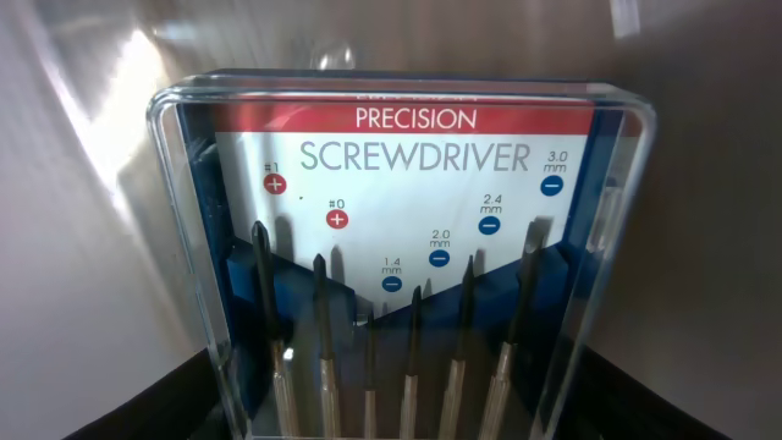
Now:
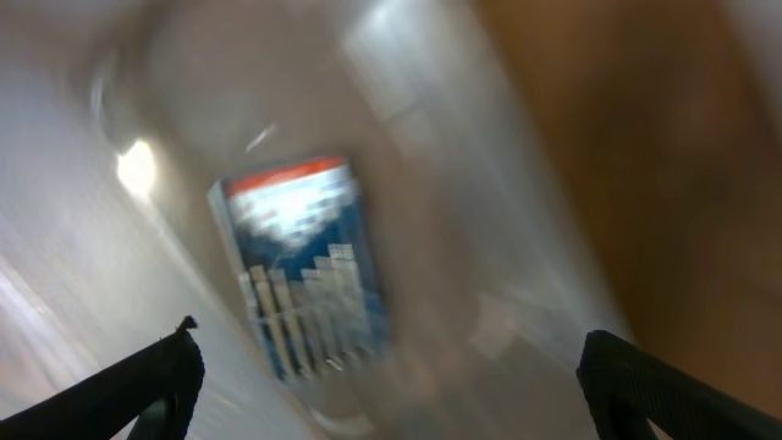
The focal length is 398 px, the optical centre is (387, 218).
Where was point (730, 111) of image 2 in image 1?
out of view
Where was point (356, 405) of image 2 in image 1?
out of view
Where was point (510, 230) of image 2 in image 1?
[753, 396]
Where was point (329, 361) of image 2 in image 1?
out of view
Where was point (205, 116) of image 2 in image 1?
out of view
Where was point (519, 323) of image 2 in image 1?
out of view
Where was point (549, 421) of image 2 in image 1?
out of view
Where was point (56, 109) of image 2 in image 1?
out of view
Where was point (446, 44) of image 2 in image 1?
out of view
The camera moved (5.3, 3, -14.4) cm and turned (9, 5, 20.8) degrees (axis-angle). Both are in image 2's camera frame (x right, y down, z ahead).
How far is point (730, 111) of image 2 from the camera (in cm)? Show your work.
Match in image 1: out of view, so can't triangulate
Depth by eye ≈ 30.7 cm
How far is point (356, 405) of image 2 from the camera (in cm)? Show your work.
Match in image 1: out of view, so can't triangulate
Depth by eye ≈ 29.1 cm
